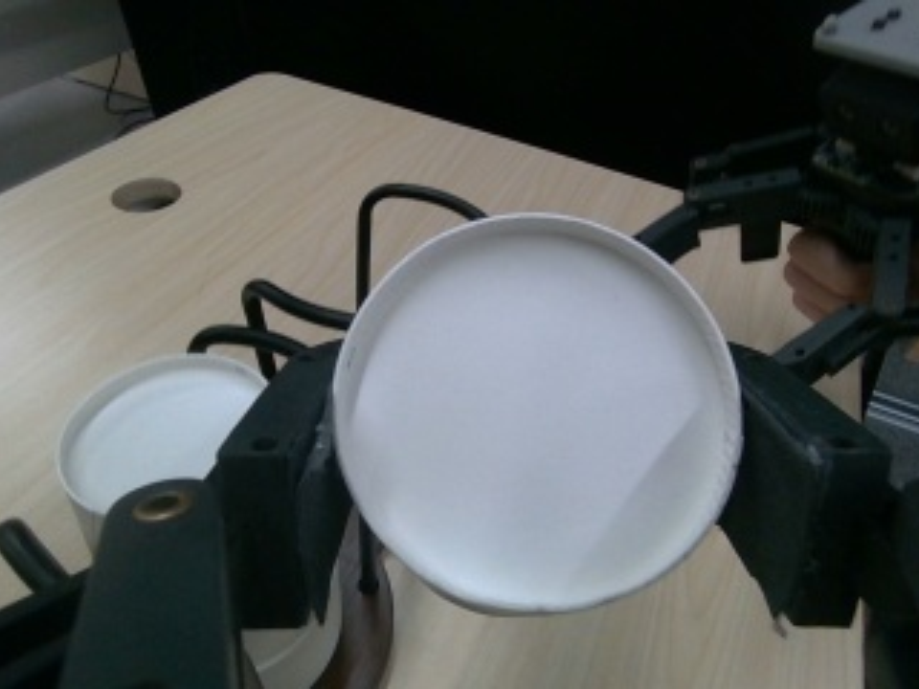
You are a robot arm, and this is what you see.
camera to the white paper cup located at x=538, y=388 distance pls
[a] 35.4 cm
[b] 21.9 cm
[c] 13.5 cm
[d] 8.4 cm

[d] 8.4 cm

Jaw opening for the white paper cup located at x=538, y=388?
[a] 10.3 cm
[b] 2.7 cm
[c] 5.2 cm

[c] 5.2 cm

